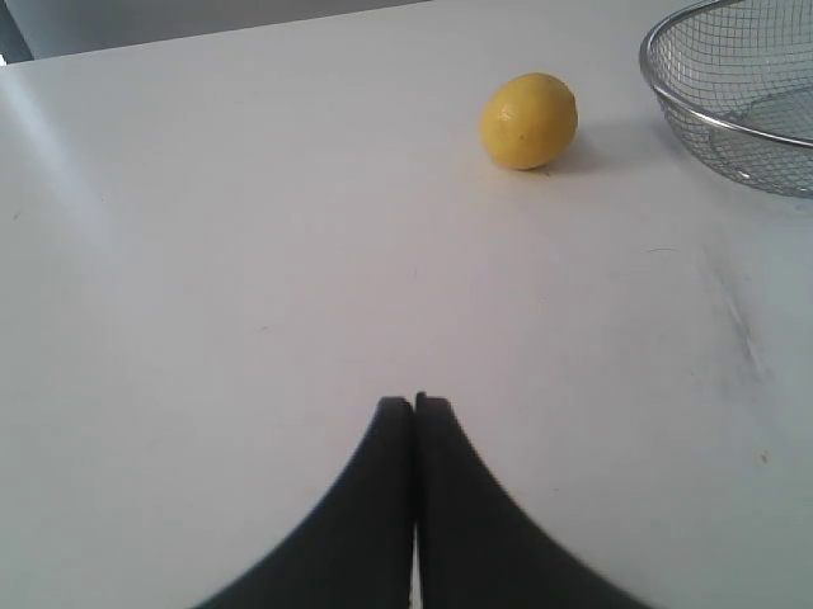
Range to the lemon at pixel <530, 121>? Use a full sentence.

The lemon at pixel <530, 121> has a depth from the camera of 37cm.

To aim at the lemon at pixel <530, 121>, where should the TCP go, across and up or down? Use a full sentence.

You point straight at the lemon at pixel <530, 121> after moving 7cm right and 3cm up.

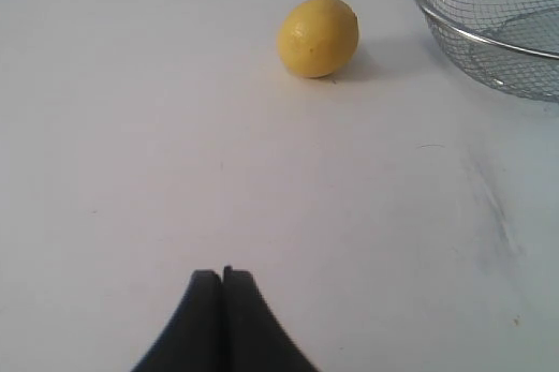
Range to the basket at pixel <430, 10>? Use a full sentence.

The basket at pixel <430, 10> has a depth from the camera of 36cm.

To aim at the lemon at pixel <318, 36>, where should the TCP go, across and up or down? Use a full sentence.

You point straight at the lemon at pixel <318, 36> after moving 7cm right and 3cm up.

